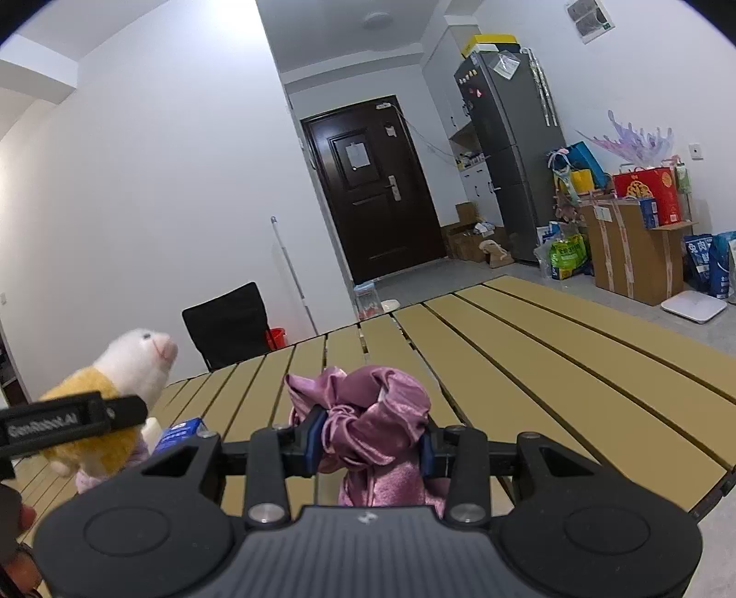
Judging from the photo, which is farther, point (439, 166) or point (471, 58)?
point (439, 166)

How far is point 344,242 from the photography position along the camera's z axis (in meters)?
3.876

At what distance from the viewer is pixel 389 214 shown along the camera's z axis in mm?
3835

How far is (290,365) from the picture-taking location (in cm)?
50.5

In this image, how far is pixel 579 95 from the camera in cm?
163.4

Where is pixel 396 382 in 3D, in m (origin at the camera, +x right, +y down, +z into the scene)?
(0.010, 0.018, 0.123)

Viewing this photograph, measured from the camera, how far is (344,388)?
13.5 centimetres

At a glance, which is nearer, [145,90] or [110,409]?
[110,409]

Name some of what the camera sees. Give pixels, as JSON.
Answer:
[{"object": "small blue carton", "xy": [180, 435]}]

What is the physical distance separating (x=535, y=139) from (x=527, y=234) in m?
0.770

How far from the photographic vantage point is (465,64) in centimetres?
200.8

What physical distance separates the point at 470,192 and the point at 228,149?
296.5 cm

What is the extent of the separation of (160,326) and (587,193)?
9.136ft

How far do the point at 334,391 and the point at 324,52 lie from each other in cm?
421.9

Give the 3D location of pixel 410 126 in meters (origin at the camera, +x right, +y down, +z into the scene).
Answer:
(0.484, -2.466, 3.551)

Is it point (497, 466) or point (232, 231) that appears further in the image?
point (232, 231)

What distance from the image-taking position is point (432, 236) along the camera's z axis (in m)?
3.933

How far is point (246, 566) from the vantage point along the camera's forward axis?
41mm
